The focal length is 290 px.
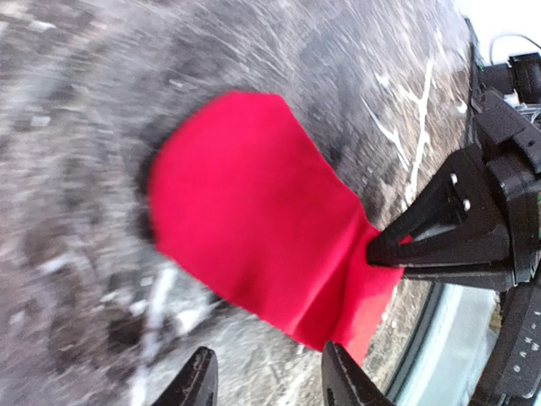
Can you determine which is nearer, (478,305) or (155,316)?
(155,316)

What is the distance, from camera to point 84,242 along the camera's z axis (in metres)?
0.082

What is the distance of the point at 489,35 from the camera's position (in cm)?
44.1

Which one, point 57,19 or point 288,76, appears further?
point 288,76

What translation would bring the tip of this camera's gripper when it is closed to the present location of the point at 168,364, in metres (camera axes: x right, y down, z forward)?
(-0.040, 0.012, 0.008)

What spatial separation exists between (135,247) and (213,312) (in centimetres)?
4.1

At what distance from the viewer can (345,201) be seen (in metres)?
0.144

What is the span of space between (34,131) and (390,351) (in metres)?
0.265

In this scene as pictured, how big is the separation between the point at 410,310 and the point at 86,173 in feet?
0.821

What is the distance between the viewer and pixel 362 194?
6.51 inches

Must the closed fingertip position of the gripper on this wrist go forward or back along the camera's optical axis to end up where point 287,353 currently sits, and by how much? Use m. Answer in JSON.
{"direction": "forward", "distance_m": 0.045}

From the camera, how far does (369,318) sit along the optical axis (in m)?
0.138

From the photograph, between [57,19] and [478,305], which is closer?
[57,19]

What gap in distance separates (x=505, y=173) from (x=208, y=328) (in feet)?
0.448

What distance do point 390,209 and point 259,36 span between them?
137 mm

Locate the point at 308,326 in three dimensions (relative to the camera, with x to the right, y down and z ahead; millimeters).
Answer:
(22, 59, 132)

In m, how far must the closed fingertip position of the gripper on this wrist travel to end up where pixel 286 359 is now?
0.053

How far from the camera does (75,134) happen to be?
79 mm

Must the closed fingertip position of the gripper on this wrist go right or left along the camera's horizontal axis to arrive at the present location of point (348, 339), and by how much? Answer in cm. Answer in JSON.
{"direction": "right", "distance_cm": 4.0}

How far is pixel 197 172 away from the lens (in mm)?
103

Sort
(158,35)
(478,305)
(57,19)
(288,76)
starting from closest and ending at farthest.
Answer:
1. (57,19)
2. (158,35)
3. (288,76)
4. (478,305)

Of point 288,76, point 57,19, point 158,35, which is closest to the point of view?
point 57,19

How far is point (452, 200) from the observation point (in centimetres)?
13.7

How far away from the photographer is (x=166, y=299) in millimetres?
99

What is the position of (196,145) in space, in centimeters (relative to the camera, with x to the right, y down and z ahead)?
(-2.4, -2.1, 10.2)

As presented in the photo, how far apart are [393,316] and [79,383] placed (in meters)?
0.208

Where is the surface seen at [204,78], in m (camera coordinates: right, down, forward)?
(-0.023, -0.050, 0.105)
